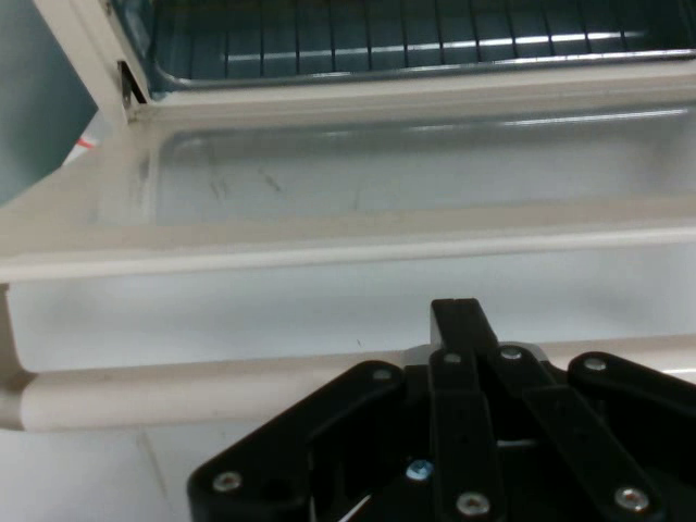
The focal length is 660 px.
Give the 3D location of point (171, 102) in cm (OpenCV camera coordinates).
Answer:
(-12.2, -10.8, 45.3)

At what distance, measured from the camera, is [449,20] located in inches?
19.25

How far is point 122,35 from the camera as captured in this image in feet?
1.29

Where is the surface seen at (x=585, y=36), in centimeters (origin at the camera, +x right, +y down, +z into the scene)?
(17.0, -16.1, 47.6)

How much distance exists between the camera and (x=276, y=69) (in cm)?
47.2

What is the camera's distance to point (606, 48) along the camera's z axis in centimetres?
47.0

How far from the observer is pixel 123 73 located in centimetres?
41.3

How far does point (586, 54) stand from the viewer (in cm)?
46.8

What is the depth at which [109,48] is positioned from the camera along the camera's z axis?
393 mm

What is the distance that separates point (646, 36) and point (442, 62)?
14.6 centimetres

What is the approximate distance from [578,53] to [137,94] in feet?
1.00

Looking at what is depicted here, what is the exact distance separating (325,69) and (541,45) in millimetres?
155

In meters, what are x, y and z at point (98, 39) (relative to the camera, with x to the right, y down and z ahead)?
(-0.145, -0.128, 0.385)

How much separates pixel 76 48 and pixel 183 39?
11.0cm

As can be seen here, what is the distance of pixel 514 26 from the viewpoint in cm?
48.3

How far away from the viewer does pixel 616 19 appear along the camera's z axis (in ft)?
1.58
